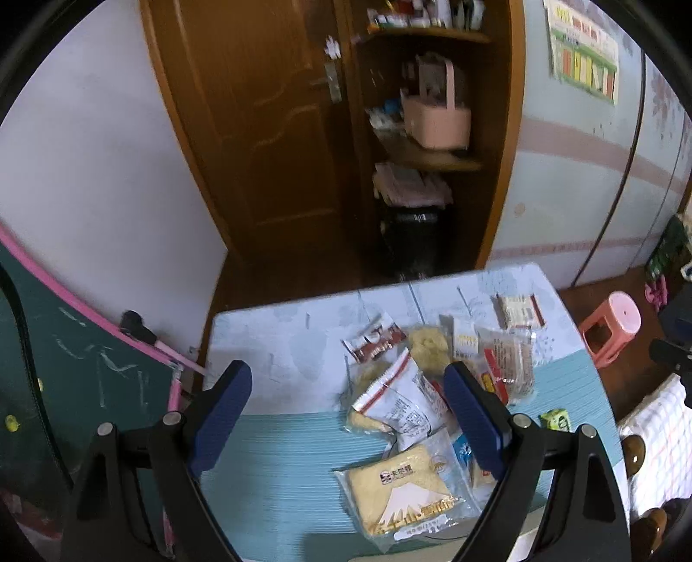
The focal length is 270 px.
(1) What's the range from the camera to the surface at (x=511, y=391) (centimetres)? Round it. Spell it out.
Solution: Twenty-eight centimetres
(2) What's the range from the camera to the surface at (x=212, y=124) (centimetres)? Round it. Spell it out.
Solution: Ninety-eight centimetres
(3) What's the range from the camera to the surface at (x=238, y=381) (centimetres)? Round it. Spell it out.
Solution: Nine centimetres
(4) What's the range from the camera to the surface at (x=230, y=166) (centimetres)? Round it. Spell it out.
Solution: One hundred seventeen centimetres
(5) What's the range from the camera to the surface at (x=368, y=227) (centimetres)? Round it. Spell it out.
Solution: One hundred forty-six centimetres
(6) What's the range from the camera to the surface at (x=193, y=295) (centimetres)? Round it. Spell it out.
Solution: One hundred fourteen centimetres
(7) How far does the surface at (x=400, y=170) lie from the point of view of this shot (centimetres)? Round it. Spell it out.
Solution: One hundred ten centimetres
(8) Between the surface at (x=368, y=227) and the surface at (x=238, y=381), how far is it (centimetres)? Round it. Spell it out.
Solution: One hundred forty-four centimetres
